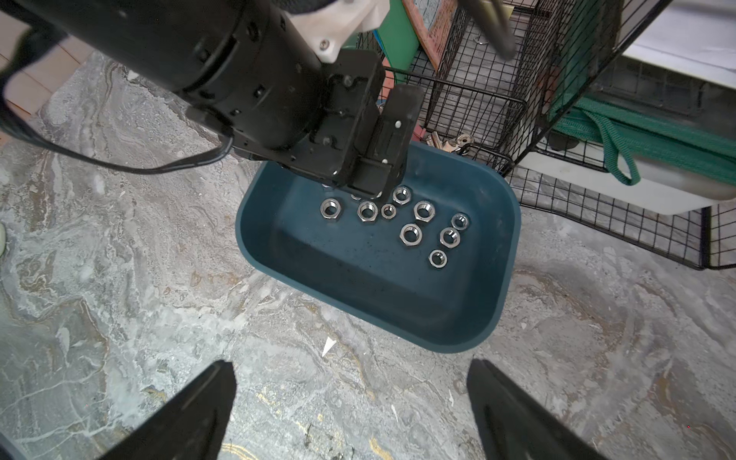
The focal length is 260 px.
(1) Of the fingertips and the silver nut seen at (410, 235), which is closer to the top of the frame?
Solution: The silver nut seen at (410, 235)
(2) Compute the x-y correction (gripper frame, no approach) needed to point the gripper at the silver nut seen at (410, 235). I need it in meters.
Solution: 0.062 m to the right; 0.052 m down
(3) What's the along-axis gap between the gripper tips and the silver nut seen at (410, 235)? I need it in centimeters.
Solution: Roughly 19.8 cm
